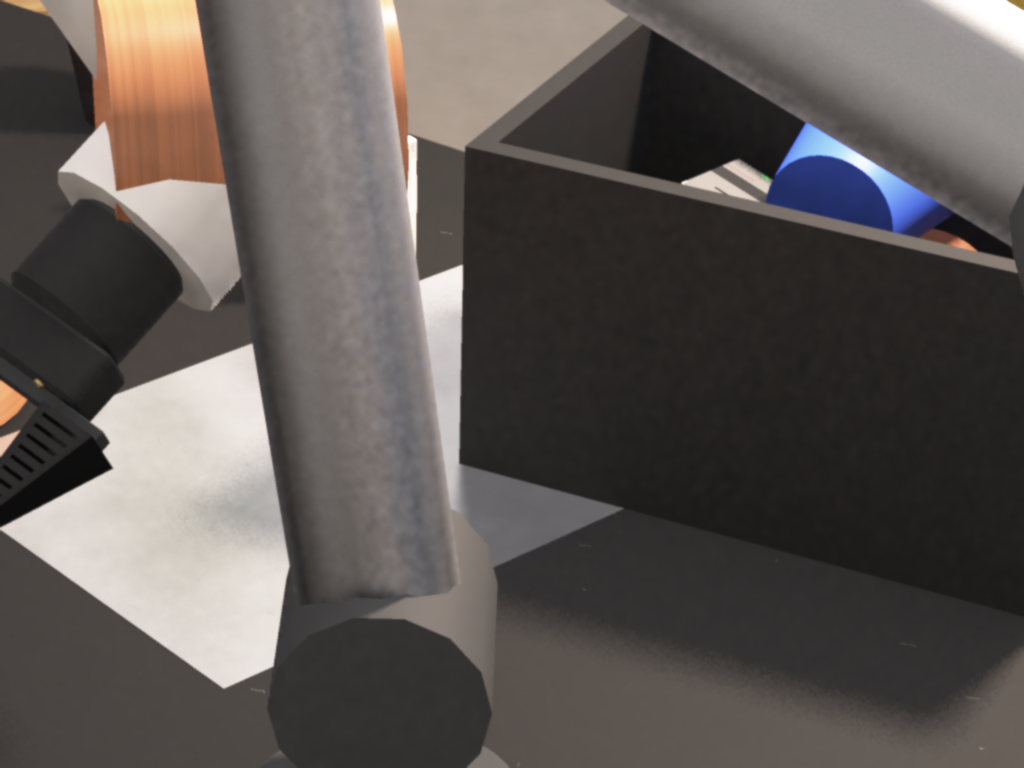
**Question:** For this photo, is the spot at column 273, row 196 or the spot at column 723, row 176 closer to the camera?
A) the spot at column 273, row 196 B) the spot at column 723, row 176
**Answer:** A)

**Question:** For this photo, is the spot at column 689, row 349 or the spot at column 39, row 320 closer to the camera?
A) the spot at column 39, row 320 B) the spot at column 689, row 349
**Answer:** A)

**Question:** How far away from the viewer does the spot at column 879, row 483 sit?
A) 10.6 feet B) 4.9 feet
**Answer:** B)

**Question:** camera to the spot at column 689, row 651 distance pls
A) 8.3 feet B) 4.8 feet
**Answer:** B)

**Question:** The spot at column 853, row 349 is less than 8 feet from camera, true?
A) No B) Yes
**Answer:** B)

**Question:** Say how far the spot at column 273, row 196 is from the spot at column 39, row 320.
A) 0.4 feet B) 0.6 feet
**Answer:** B)

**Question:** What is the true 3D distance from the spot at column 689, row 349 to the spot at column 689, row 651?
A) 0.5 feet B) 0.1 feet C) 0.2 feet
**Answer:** A)

